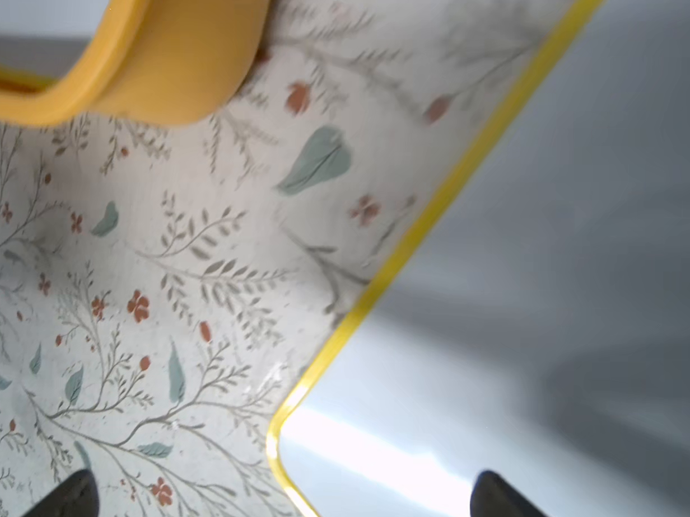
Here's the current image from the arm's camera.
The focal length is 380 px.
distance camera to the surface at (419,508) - 14 cm.
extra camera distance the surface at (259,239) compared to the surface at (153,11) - 7 cm.
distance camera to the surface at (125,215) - 19 cm.
